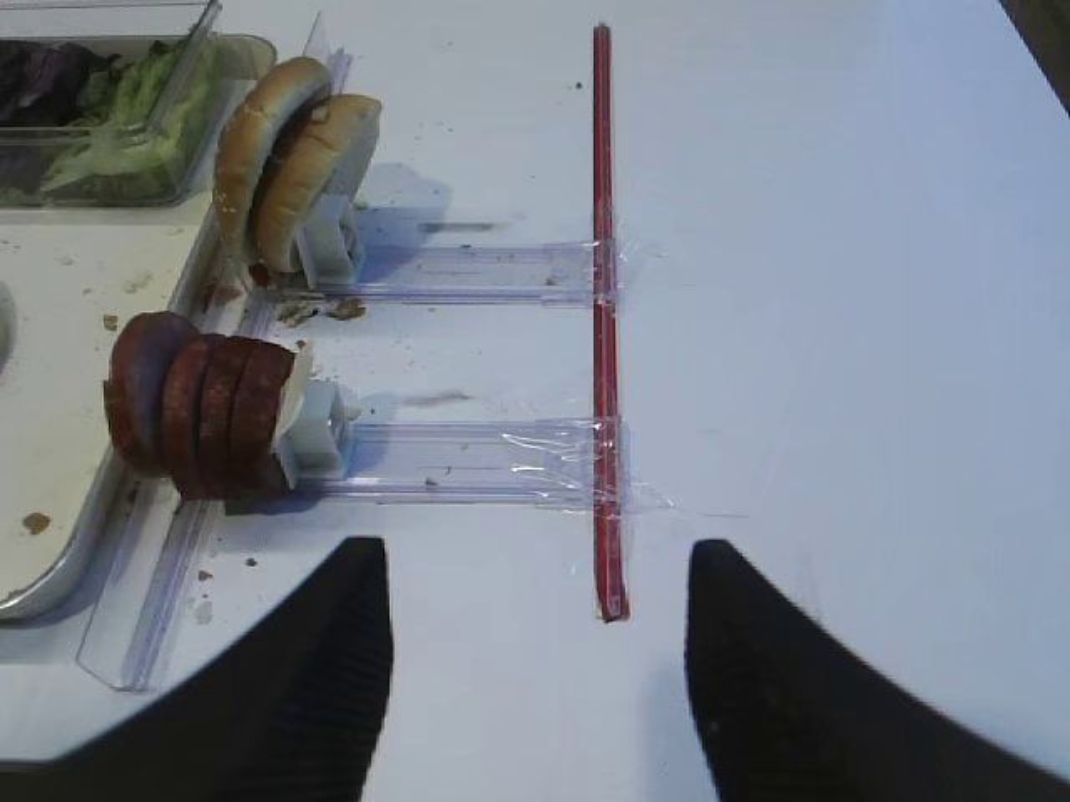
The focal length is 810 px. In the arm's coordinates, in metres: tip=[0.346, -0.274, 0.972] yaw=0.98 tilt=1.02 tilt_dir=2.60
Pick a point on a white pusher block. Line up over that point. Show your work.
White pusher block: pixel (310, 423)
Spot straight below the gripper: (578, 782)
Offset right in the picture ≈ -0.097 m
Offset up in the picture ≈ 0.117 m
Picture right, in the arm's axes = (cos(yaw), sin(yaw)) = (cos(0.98), sin(0.98)) = (0.557, 0.830)
Picture up, in the arm's axes = (-sin(yaw), cos(yaw)) = (-0.830, 0.557)
Move = offset right × picture right + offset up × picture up = -0.097 × (0.557, 0.830) + 0.117 × (-0.830, 0.557) = (-0.151, -0.015) m
New position = tip + move = (0.346, -0.274) + (-0.151, -0.015) = (0.195, -0.289) m
Length of the move = √((-0.151)² + (-0.015)²) = 0.152 m
Lined up already (within 0.02 m)? 0.152 ≥ 0.02, so no
